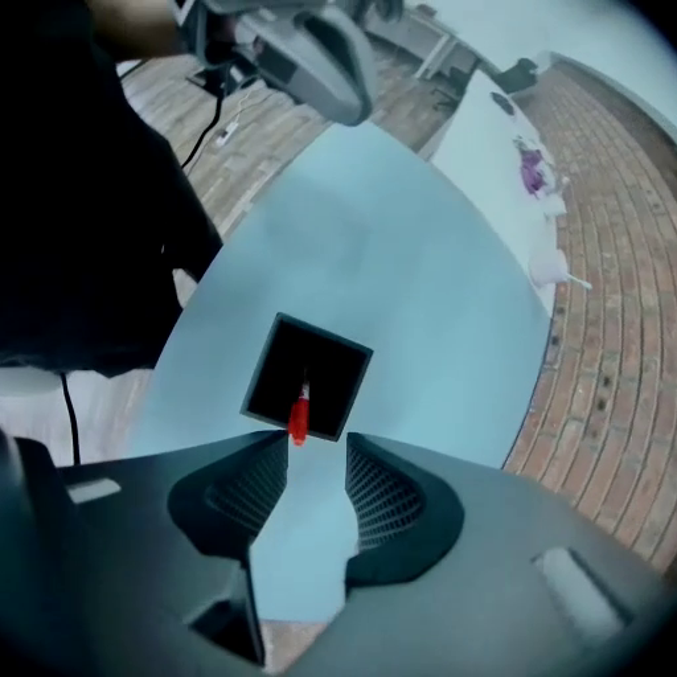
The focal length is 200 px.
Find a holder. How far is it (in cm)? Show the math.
Position in the image: (311, 376)
Endpoints: (258, 362), (354, 399)
Span in pixels = sqrt((354 - 258)^2 + (399 - 362)^2) = 103 px
Real span: about 8.3 cm
Distance from the camera = focal length * real span / span in pixels = 200 * 8.3 / 103 = 16.1 cm
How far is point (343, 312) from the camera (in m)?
0.282
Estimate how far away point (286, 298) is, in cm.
26.7
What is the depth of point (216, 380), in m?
0.253
